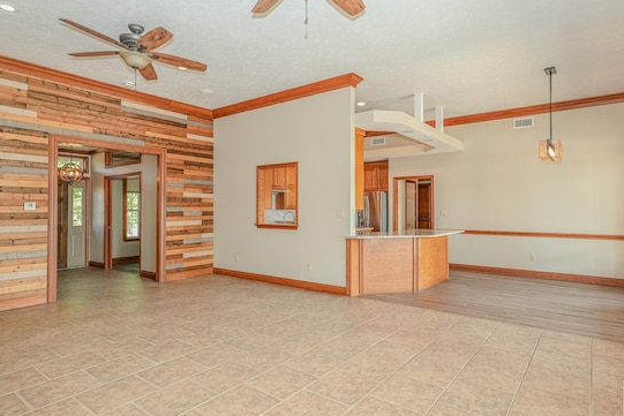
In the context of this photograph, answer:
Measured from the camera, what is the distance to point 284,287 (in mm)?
5890

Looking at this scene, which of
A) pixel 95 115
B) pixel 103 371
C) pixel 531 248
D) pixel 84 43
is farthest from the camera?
pixel 531 248

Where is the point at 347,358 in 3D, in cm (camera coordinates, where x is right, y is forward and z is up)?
(31, 314, -127)

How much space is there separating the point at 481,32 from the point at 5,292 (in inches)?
251

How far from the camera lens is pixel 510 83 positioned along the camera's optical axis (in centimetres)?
534

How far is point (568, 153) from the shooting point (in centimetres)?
624

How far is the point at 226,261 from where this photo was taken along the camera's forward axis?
6.96 meters

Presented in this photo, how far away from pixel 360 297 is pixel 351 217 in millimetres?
1140

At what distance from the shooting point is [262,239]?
637 centimetres

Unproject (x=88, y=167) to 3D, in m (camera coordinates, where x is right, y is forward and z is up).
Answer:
(-5.16, 8.58, 0.94)

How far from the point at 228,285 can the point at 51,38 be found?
404 cm

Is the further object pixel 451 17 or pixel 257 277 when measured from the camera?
pixel 257 277

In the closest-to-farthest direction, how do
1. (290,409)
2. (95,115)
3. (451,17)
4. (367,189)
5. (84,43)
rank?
1. (290,409)
2. (451,17)
3. (84,43)
4. (95,115)
5. (367,189)

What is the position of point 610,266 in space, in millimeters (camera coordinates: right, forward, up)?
(4898, 5935, -958)

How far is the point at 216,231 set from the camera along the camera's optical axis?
7.13m

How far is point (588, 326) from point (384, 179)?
17.1ft

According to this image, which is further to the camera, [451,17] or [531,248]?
[531,248]

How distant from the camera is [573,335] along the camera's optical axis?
3618mm

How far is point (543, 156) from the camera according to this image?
524 cm

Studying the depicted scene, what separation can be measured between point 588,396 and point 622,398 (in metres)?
0.21

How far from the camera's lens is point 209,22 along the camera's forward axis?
3636 mm

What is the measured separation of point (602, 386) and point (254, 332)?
292 centimetres

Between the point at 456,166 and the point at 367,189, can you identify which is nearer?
the point at 456,166
